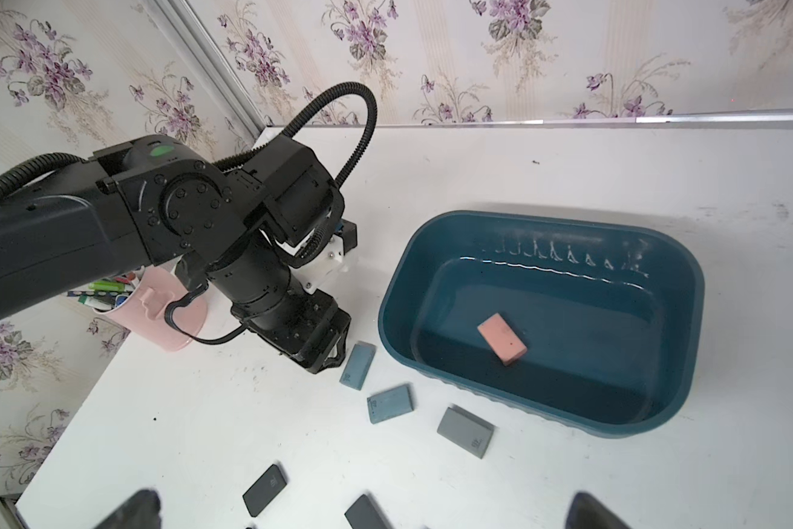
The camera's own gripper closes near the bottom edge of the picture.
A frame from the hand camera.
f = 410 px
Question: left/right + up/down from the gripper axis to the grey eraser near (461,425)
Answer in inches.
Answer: Right 3.8 in, down 7.4 in

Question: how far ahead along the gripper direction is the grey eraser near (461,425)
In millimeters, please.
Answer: Roughly 218 mm

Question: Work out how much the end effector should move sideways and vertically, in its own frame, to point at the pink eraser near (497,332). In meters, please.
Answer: Right 0.137 m, down 0.129 m

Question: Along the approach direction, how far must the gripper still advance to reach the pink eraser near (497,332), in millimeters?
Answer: Roughly 275 mm

